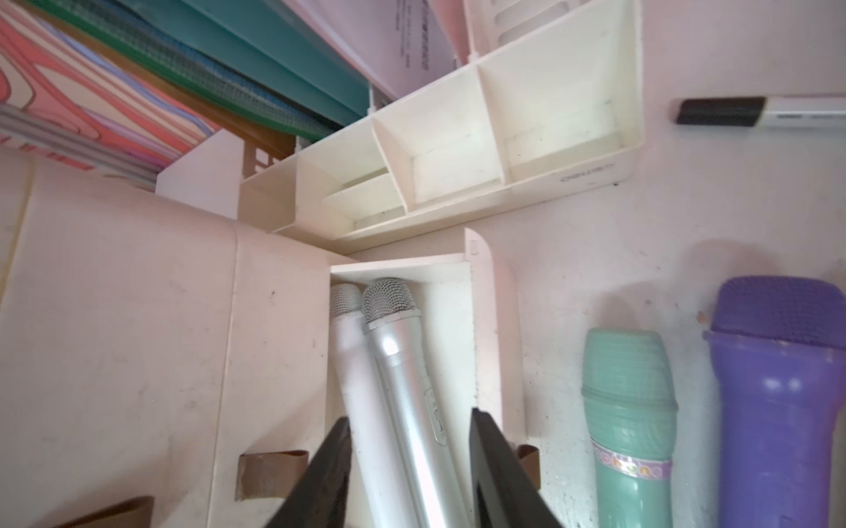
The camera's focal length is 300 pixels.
What's the horizontal offset of the white microphone at (352, 366) from the tool tip in this view, in inches?
Left 1.9 inches.
How far apart are the jaw tips and the silver microphone at (403, 374), in inches?
5.2 inches.
Hey, is the hand aimed at the drawer at (485, 320) to within about 0.77 inches? Write 1 for yes and 0 for no.
0
